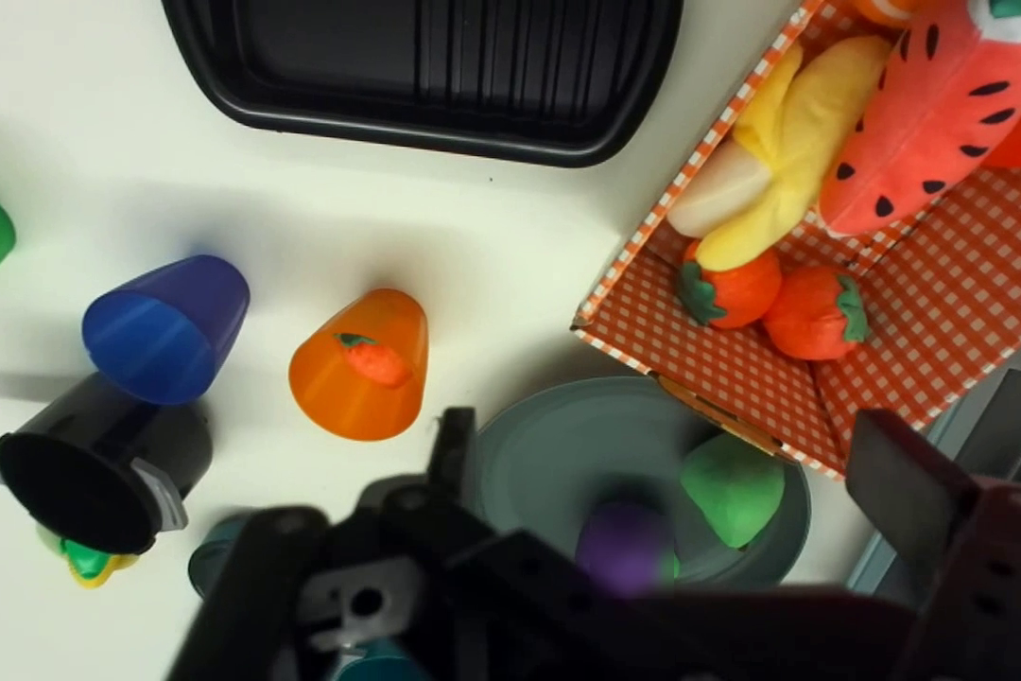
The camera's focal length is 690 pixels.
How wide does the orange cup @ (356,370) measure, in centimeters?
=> 9.0
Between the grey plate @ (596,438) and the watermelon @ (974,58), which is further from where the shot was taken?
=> grey plate
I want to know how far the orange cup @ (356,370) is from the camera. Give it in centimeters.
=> 44.7
